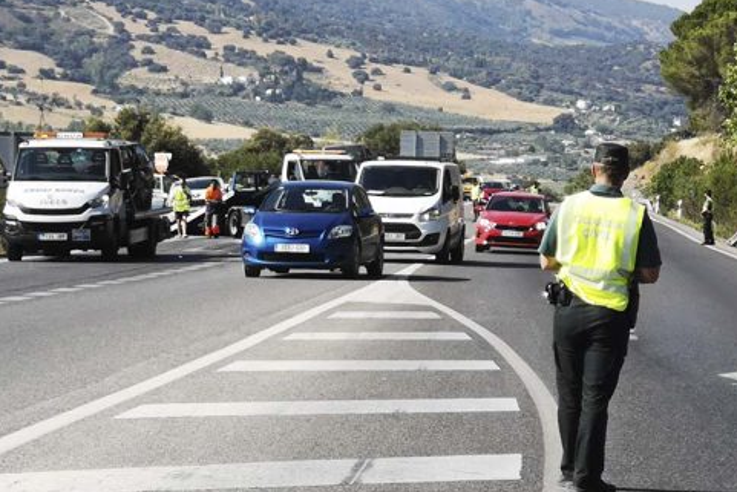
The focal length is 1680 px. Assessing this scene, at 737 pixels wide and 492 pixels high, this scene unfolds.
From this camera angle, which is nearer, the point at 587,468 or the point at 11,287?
the point at 587,468

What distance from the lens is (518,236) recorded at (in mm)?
38083

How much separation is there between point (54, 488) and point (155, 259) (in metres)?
25.5

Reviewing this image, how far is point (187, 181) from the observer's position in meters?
52.8

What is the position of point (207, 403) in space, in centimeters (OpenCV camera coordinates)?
(-111, 109, 1158)

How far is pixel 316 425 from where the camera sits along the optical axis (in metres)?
10.7

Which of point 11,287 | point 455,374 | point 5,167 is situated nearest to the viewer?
point 455,374

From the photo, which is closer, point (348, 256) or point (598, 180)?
point (598, 180)

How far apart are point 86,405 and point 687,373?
5.38 metres

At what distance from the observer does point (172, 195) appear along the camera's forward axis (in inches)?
1845

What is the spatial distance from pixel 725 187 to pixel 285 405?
163ft

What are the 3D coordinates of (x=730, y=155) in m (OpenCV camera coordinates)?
(14.87, -3.73, 68.47)

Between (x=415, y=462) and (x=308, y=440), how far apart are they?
0.99 m

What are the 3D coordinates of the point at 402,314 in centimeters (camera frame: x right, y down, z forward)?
(40, 81, 1974)

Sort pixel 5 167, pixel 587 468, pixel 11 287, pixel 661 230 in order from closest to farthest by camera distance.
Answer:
pixel 587 468 → pixel 11 287 → pixel 5 167 → pixel 661 230

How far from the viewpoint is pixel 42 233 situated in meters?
30.7

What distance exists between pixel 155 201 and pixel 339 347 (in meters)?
23.6

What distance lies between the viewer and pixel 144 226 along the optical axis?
33.8 meters

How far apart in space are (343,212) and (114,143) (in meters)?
7.11

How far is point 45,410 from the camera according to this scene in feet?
36.5

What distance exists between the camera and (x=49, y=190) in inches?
1212

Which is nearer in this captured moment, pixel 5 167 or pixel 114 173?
pixel 114 173

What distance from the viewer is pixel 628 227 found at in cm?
842
